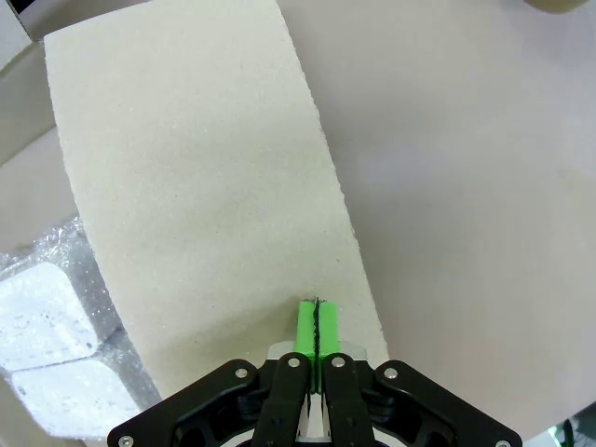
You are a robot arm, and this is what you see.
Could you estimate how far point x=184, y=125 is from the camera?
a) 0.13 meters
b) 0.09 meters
a) 0.13 meters
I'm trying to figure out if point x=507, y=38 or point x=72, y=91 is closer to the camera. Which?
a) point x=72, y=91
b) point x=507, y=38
a) point x=72, y=91
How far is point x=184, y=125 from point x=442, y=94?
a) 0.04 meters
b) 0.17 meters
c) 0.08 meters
b) 0.17 meters
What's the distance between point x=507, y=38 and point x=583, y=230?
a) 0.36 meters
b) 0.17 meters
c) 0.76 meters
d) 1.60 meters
b) 0.17 meters
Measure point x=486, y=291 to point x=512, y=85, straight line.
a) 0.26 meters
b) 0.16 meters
b) 0.16 meters
